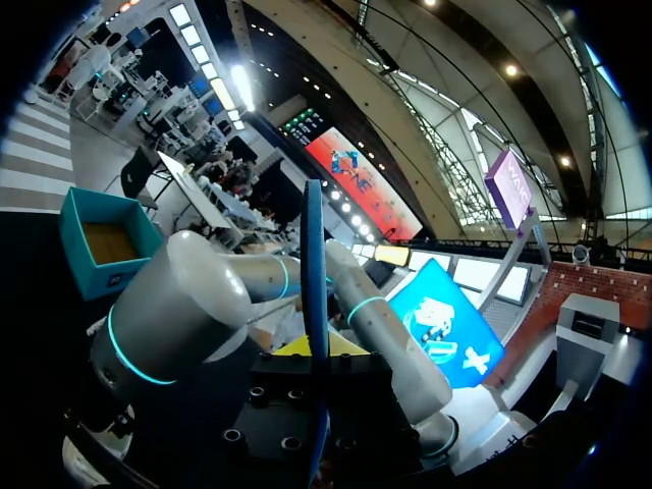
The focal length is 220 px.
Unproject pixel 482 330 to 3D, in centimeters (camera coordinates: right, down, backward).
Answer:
(109.8, 56.2, -112.1)

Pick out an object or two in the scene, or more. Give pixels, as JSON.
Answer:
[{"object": "insole", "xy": [317, 265]}]

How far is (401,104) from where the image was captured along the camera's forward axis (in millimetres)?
4715

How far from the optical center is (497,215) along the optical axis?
3.806 metres

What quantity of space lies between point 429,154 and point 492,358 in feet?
18.432

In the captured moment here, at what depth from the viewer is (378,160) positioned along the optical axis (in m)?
6.041

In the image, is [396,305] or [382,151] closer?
[396,305]

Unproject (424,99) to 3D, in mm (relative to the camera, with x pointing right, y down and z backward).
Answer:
(2668, -4001, -4249)

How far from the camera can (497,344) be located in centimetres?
106.0

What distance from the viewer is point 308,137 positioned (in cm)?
596.7

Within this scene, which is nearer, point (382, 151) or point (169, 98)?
point (169, 98)

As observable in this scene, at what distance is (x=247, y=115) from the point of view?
5.776m

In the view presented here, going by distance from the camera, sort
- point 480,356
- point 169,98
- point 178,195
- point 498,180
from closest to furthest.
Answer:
point 480,356
point 498,180
point 178,195
point 169,98

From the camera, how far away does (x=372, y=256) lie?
20.193 feet

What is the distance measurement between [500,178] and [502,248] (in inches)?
118.37

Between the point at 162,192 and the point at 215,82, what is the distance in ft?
15.262

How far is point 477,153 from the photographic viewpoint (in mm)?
3987

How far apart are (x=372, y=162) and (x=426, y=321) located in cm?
592.3
